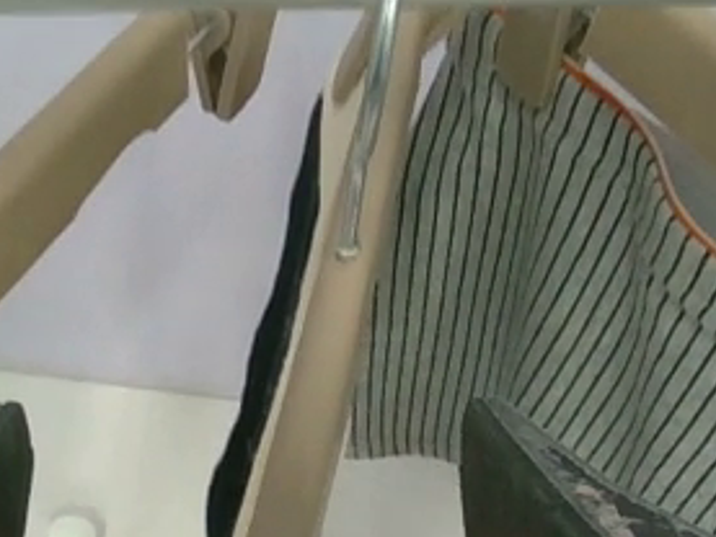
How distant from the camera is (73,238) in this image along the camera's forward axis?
0.630 m

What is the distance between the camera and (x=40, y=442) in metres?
0.697

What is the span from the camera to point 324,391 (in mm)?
191

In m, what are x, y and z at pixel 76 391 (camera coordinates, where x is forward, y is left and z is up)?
(0.725, 0.188, -0.081)

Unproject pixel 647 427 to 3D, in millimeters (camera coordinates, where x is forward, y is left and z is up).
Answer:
(355, -89, -49)

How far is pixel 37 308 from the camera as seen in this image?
678 millimetres

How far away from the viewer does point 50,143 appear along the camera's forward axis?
235 millimetres

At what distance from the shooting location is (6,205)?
22.4 cm

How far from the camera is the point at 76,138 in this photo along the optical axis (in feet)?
0.785

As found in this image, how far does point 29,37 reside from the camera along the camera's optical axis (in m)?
0.523

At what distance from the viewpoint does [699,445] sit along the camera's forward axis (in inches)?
13.44

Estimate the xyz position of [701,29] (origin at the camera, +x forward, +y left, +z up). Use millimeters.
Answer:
(266, -79, 55)
